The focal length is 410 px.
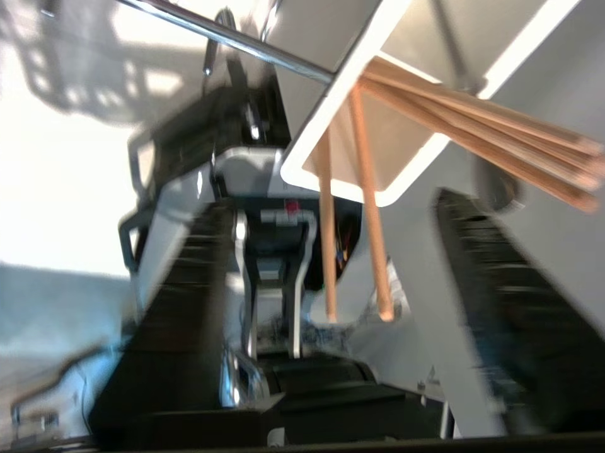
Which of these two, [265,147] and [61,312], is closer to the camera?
[265,147]

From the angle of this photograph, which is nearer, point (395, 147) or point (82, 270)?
point (395, 147)

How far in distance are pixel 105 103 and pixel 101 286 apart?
542 millimetres

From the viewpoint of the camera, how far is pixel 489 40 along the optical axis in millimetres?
201

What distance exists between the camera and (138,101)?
0.682 m

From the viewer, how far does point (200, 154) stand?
2.100 feet

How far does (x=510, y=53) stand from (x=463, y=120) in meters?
0.041

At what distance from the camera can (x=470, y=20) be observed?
0.207m

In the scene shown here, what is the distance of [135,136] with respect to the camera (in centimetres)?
73.5

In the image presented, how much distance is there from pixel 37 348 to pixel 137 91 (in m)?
0.945

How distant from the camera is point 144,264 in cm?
76.1

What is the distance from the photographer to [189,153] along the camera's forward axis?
653mm

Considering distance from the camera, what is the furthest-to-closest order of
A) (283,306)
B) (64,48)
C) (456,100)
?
(283,306), (64,48), (456,100)

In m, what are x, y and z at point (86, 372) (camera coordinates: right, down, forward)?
(-0.731, 0.495, 1.370)

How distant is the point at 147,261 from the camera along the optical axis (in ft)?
2.472

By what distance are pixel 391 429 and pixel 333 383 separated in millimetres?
98

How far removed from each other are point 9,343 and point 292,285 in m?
0.910

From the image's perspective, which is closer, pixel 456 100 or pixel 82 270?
pixel 456 100

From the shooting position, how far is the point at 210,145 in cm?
64.5

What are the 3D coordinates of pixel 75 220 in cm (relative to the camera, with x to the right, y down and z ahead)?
(-47.4, -1.2, 85.5)

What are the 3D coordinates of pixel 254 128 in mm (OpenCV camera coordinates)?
(-78, -161, 672)

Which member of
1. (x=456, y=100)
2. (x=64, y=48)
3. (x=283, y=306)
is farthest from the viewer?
(x=283, y=306)

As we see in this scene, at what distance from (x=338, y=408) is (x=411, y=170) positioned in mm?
315
